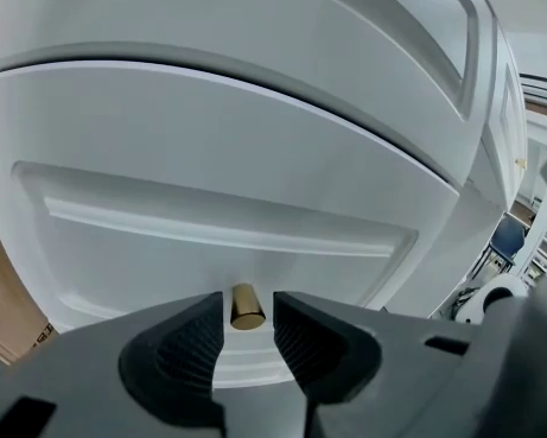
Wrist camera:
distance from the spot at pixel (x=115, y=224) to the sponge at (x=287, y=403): no sponge visible
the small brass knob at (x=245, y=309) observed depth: 110 mm
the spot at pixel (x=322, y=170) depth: 86 mm
